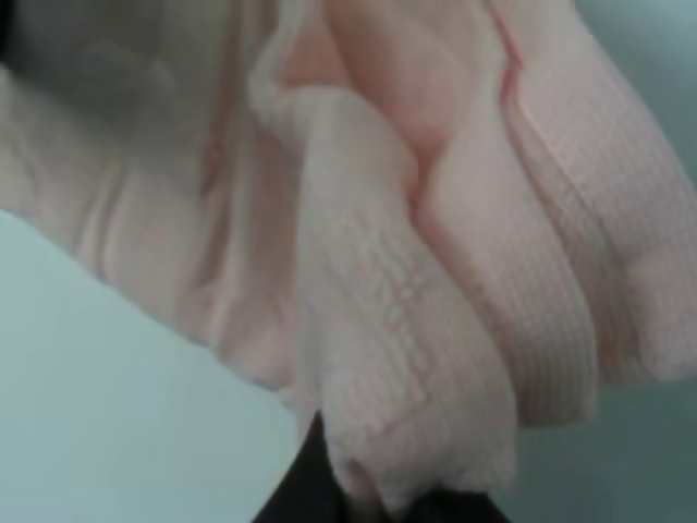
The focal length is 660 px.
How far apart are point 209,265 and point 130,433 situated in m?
0.083

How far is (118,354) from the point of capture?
0.713 ft

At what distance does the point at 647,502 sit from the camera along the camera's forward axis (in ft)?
0.548

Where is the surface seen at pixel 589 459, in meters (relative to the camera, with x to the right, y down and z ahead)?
(0.060, 0.050, 0.170)

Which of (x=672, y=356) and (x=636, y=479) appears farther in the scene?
(x=636, y=479)

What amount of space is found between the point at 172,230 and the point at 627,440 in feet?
0.423

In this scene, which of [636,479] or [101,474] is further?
[101,474]

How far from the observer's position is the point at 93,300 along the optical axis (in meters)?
0.214

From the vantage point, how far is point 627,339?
0.110 metres

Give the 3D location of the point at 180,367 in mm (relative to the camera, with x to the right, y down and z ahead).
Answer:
(-54, 33, 209)

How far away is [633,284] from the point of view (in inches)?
4.21

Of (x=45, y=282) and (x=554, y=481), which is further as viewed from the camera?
(x=45, y=282)

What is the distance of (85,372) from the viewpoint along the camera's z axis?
0.225 meters

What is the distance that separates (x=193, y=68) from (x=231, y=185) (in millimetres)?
33

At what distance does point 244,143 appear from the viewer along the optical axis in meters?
0.176

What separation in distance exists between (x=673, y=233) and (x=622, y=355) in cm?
2.2

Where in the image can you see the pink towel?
(436, 274)

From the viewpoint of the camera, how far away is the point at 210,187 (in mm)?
180
